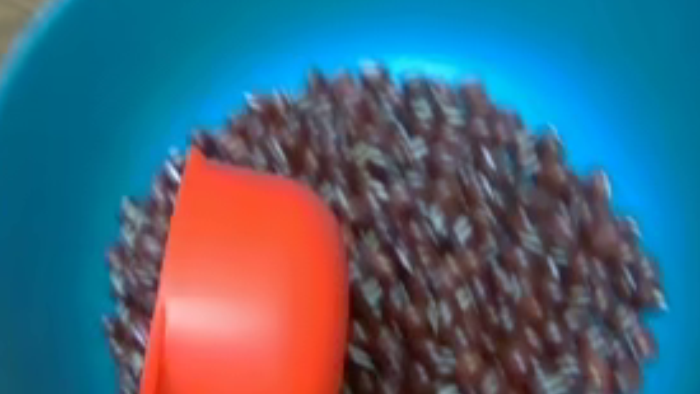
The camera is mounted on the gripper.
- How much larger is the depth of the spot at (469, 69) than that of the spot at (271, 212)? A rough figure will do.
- ~10 cm
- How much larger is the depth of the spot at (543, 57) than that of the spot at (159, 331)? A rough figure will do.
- ~10 cm
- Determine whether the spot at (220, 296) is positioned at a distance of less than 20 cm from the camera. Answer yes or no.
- yes
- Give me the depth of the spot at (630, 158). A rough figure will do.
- ~21 cm
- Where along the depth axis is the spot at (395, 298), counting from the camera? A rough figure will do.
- ~20 cm
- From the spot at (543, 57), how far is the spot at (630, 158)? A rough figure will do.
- ~3 cm
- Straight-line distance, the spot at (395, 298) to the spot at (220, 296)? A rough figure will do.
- ~9 cm
